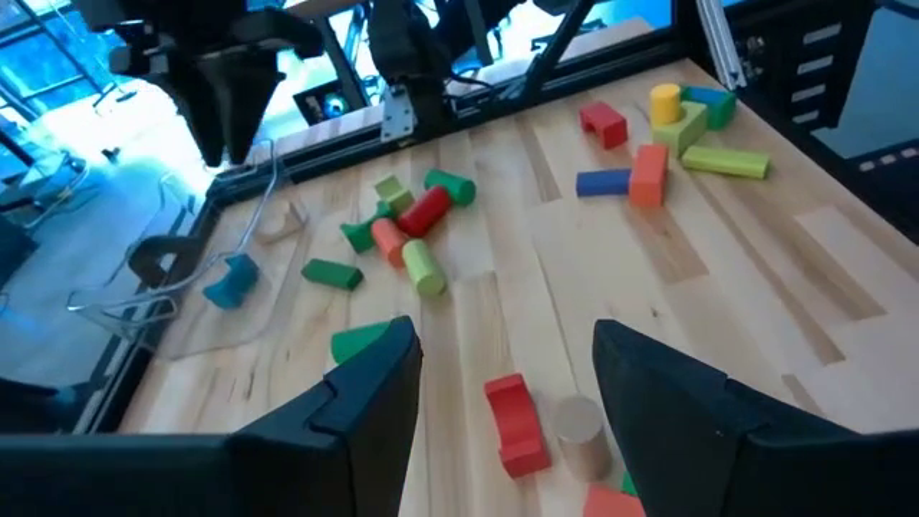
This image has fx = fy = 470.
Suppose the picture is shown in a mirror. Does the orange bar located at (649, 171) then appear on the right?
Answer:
no
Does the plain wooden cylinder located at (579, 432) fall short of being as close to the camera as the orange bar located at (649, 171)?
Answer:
no
